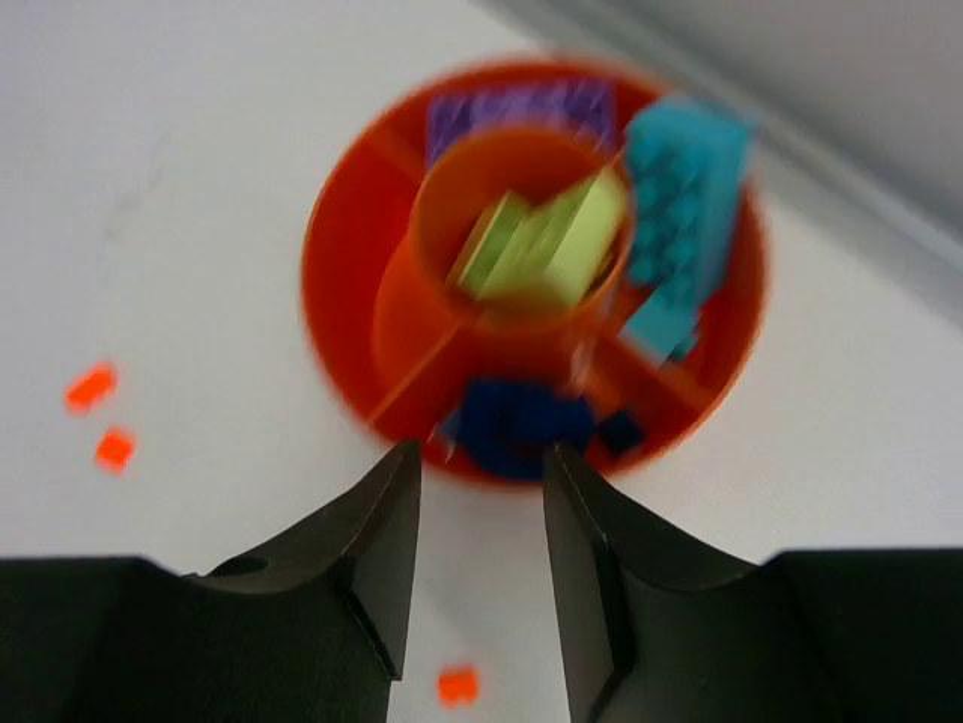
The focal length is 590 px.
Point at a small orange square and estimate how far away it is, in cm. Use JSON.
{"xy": [115, 448], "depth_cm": 29.1}
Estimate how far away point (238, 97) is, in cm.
32.9
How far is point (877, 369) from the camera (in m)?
0.257
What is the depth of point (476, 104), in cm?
20.7
